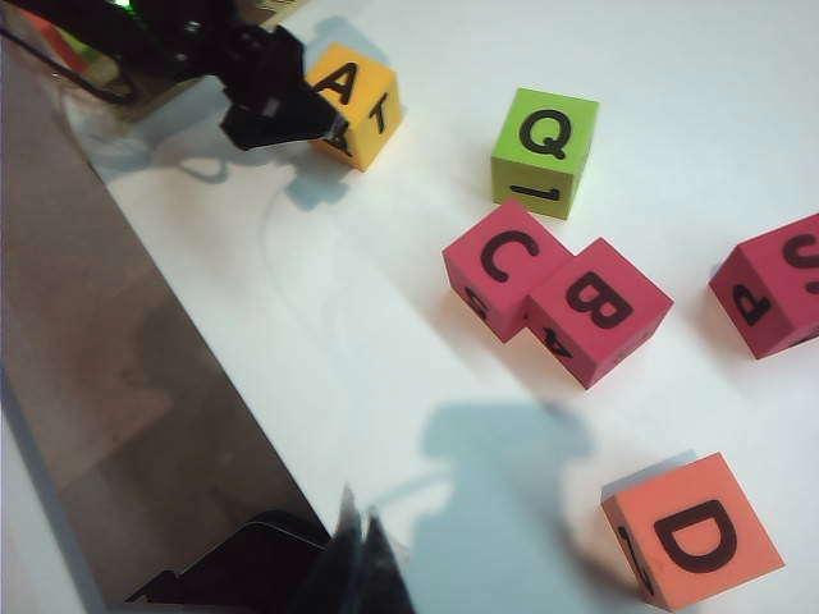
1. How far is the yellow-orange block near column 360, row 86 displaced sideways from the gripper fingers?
1.4 in left to line up with the yellow-orange block near column 360, row 86.
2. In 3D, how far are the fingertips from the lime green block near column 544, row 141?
About 11.4 in straight-line.
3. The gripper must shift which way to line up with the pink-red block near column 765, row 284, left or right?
It's right for the pink-red block near column 765, row 284.
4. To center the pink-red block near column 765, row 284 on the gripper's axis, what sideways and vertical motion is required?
To center the pink-red block near column 765, row 284 on the tool axis, the gripper moves 6.9 in right and 2.3 in down.
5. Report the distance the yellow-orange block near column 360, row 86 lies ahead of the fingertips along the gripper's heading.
13.0 in forward.
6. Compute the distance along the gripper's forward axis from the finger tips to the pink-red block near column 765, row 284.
7.5 in.
